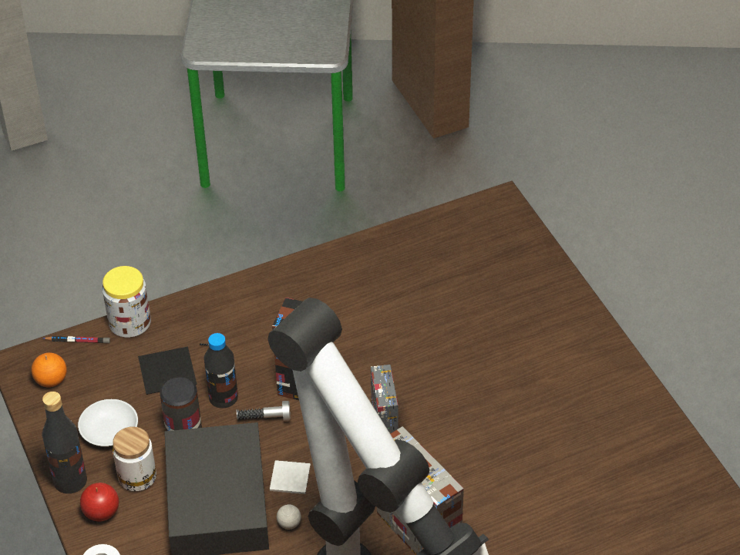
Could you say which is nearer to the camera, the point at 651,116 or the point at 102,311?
the point at 102,311

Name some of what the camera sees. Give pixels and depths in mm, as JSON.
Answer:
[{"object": "bottle", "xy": [220, 372], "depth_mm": 3182}, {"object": "pencil", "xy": [79, 339], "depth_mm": 3364}]

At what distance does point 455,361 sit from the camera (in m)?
3.326

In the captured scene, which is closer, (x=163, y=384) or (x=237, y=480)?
(x=237, y=480)

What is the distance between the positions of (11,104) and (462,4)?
4.250 ft

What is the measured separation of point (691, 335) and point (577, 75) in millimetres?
1056

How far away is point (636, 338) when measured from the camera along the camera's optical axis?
4546mm

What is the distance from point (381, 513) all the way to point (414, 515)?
40.9 cm

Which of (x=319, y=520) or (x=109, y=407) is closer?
(x=319, y=520)

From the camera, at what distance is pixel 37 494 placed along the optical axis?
13.881 ft

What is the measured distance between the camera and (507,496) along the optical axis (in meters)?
3.111

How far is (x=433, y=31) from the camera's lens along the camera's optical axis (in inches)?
188.73

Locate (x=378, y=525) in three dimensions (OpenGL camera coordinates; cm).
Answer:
(1.4, -43.2, -307.3)

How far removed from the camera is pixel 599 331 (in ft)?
11.065

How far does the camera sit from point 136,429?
3087 millimetres

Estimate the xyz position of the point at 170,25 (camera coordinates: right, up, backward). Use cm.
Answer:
(-60.8, 77.1, -537.9)

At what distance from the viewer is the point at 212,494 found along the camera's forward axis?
9.970 feet

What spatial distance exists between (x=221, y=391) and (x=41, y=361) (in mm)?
344
